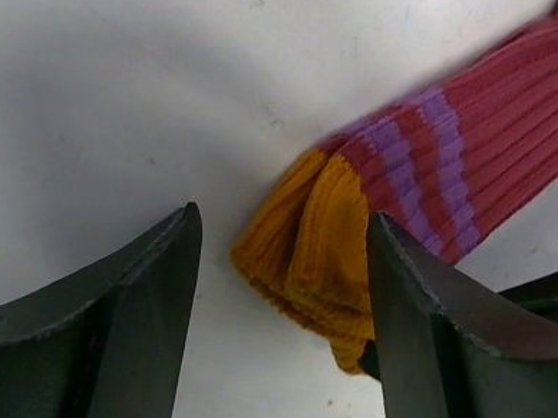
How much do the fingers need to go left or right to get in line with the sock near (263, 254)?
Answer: 6 millimeters left
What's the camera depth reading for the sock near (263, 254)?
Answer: 164 millimeters
